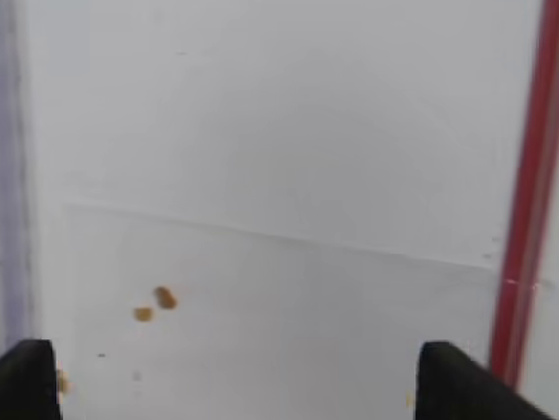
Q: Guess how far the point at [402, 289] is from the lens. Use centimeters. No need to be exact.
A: 21 centimeters, roughly.
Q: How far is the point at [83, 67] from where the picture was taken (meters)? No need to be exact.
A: It's about 0.20 meters away.
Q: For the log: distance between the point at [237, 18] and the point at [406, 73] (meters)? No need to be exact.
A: About 0.05 meters, straight-line.
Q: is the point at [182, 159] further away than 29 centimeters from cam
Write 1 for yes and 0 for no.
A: 0
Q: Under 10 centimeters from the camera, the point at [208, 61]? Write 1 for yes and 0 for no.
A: 0
